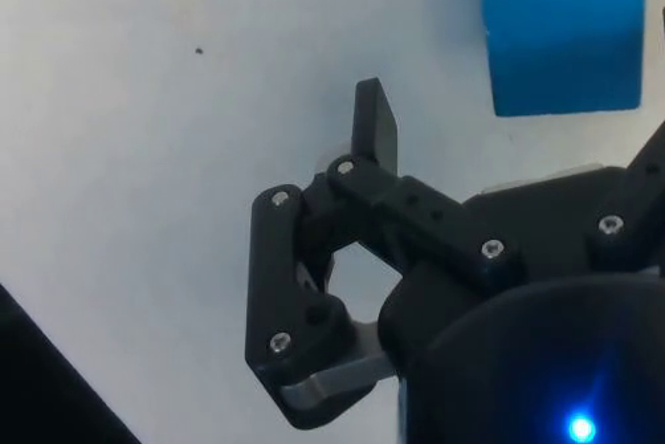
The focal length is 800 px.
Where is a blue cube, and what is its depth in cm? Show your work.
Position in the image: (563, 9)
Edges: (483, 16), (644, 5)
Span in pixels = sqrt((644 - 483)^2 + (16 - 5)^2) = 161 px
True span: about 4.8 cm
Depth = focal length * true span / span in pixels = 800 * 4.8 / 161 = 23.9 cm
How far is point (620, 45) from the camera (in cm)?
24.8
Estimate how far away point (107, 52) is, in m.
0.325
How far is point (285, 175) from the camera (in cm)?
36.1
